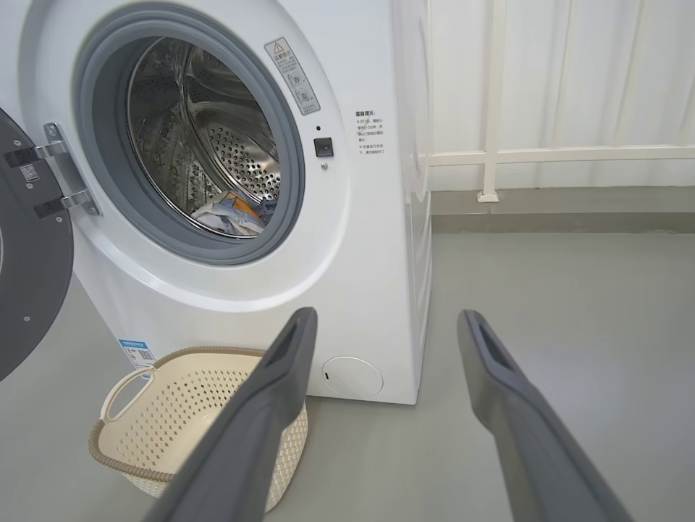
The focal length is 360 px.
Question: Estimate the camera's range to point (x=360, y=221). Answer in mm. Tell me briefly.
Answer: The distance from the camera to point (x=360, y=221) is 425 millimeters.

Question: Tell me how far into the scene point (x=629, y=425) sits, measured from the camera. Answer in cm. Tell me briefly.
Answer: The estimated depth of point (x=629, y=425) from the camera is 49.3 centimeters.

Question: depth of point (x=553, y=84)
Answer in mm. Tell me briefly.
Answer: The z-distance from the camera to point (x=553, y=84) is 984 millimeters.

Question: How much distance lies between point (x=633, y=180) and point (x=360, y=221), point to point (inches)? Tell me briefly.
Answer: The distance from point (x=633, y=180) to point (x=360, y=221) is 46.6 inches.

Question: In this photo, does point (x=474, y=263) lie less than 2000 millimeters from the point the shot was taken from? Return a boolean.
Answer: True

